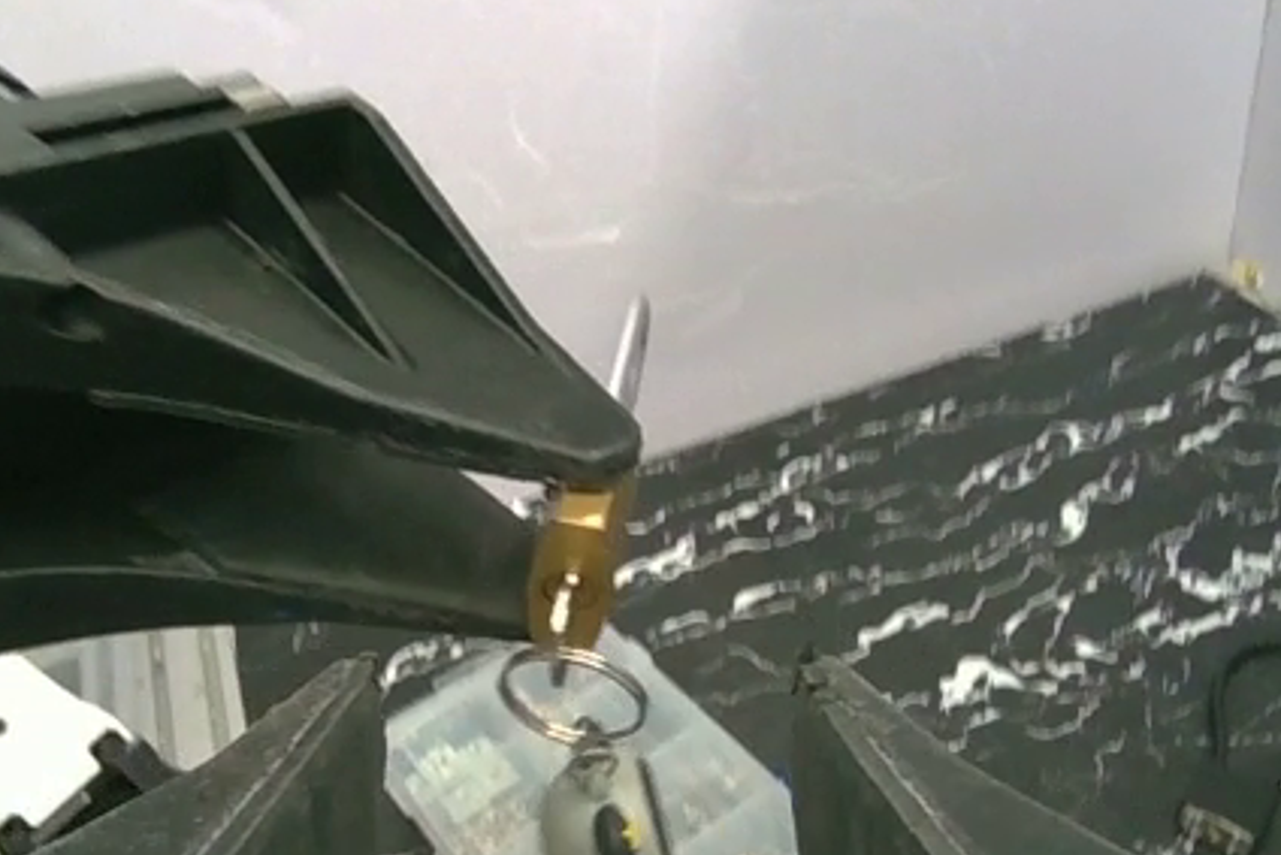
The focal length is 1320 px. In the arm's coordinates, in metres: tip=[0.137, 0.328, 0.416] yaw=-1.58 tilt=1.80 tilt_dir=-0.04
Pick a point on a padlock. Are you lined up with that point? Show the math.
Padlock: at (578, 569)
Where the gripper would land if it went straight down: below the image
Offset right in the image ≈ 0.003 m
Offset up in the image ≈ 0.042 m
Image right, in the arm's axes = (cos(yaw), sin(yaw)) = (cos(-1.58), sin(-1.58)) = (-0.009, -1.000)
Image up, in the arm's axes = (-sin(yaw), cos(yaw)) = (1.000, -0.009)
Move = offset right × image right + offset up × image up = 0.003 × (-0.009, -1.000) + 0.042 × (1.000, -0.009) = (0.042, -0.003) m
Target = tip + move = (0.137, 0.328) + (0.042, -0.003) = (0.179, 0.325) m
Distance to move = √(0.042² + (-0.003)²) = 0.042 m
Lined up (within 0.02 m)? 0.042 ≥ 0.02, so no
